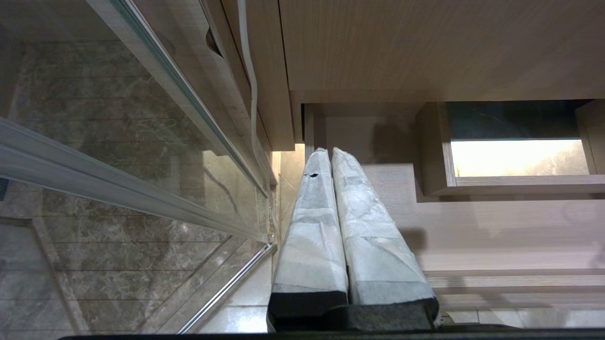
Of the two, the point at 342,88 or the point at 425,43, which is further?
the point at 342,88

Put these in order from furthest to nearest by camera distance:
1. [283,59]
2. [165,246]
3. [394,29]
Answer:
[165,246]
[283,59]
[394,29]

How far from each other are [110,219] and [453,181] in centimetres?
85.3

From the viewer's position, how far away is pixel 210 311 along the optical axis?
0.78m

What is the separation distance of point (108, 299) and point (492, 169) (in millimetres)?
985

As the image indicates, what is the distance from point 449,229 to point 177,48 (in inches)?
23.49

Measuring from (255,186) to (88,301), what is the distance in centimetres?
55.6

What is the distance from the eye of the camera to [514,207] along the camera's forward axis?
25.51 inches

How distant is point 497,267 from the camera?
0.62 meters

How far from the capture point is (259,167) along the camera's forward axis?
672 millimetres

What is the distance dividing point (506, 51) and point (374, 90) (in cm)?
17.9

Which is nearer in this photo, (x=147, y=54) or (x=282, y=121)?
(x=147, y=54)

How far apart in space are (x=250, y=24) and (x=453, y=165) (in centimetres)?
41.4

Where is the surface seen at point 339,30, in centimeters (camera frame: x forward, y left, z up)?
(34.3, -4.3, 15.8)

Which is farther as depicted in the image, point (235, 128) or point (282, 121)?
point (282, 121)

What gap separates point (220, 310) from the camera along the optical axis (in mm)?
805

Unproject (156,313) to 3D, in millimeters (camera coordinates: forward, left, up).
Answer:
(787, 369, -364)

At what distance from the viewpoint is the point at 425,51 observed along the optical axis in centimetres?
37.9

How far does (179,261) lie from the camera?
818 millimetres

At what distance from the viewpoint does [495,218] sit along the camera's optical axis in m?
0.64

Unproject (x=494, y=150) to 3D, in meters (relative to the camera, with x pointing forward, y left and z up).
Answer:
(0.680, -0.432, 0.047)

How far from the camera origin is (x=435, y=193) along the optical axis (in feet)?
2.00

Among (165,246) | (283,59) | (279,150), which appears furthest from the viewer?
(165,246)
